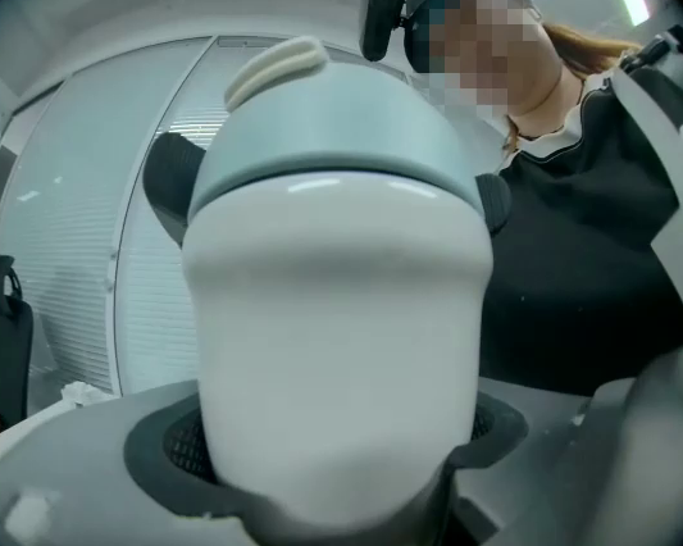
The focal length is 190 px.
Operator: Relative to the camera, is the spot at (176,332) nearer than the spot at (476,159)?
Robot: yes
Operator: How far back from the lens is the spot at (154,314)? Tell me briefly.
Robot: The camera is 40.5cm from the spot at (154,314).
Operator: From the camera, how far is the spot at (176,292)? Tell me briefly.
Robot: It's about 43.8cm away.
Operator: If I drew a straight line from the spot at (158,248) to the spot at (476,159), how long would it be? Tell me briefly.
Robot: It's about 166.3cm.
